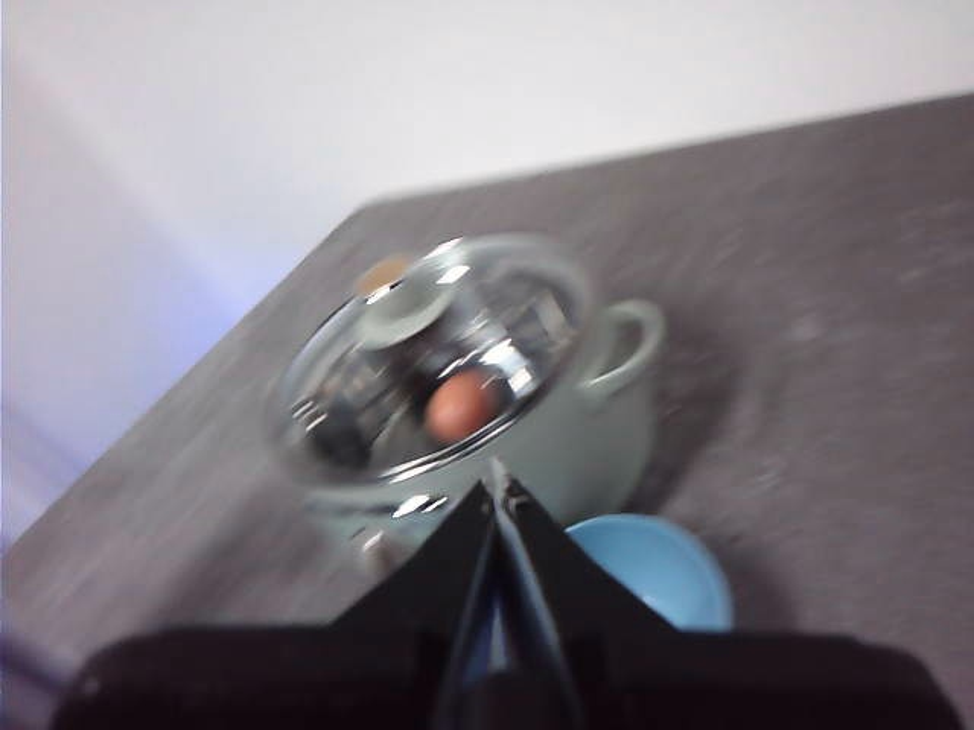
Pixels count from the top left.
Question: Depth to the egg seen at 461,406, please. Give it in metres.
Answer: Around 0.47 metres.

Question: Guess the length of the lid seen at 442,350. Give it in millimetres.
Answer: I make the lid seen at 442,350 about 221 millimetres.

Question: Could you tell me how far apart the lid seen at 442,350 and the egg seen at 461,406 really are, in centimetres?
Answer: Around 8 centimetres.

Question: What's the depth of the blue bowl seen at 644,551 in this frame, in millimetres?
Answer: That's 384 millimetres.

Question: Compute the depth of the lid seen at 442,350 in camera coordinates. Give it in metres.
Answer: Maybe 0.54 metres.

